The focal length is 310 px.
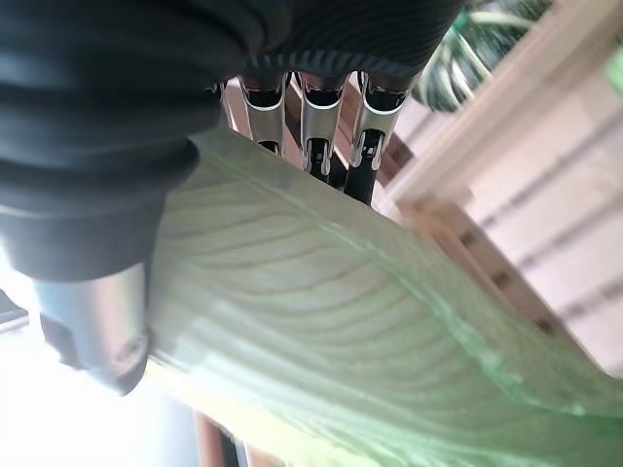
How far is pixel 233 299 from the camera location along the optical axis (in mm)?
89

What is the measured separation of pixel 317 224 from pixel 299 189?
14 millimetres

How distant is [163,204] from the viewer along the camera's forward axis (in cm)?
7.0

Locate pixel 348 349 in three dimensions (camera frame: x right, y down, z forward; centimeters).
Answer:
(1.5, 3.1, 9.3)

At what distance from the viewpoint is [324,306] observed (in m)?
0.093

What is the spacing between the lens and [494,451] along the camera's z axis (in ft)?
0.328

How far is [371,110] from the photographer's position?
4.95 inches

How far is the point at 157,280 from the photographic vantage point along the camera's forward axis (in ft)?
0.279

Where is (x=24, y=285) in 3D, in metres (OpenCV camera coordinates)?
(-0.055, 0.008, 0.063)

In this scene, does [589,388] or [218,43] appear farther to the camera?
[589,388]

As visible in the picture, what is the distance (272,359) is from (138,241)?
5.0 centimetres

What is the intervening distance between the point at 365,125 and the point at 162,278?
0.103m

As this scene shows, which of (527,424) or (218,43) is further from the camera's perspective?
(527,424)

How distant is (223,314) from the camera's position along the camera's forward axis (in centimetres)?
9.0

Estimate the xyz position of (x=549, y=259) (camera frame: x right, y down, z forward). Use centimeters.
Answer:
(36.7, 1.6, 45.2)

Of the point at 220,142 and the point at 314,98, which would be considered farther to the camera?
the point at 314,98

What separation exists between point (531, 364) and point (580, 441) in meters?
0.025

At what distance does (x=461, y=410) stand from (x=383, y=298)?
4.2cm

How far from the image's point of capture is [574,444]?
0.311ft

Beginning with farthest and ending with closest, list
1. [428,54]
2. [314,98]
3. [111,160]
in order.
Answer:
[314,98]
[428,54]
[111,160]

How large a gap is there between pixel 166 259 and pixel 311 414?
63mm

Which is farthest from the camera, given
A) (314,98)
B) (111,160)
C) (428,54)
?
(314,98)

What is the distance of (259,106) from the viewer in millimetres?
125
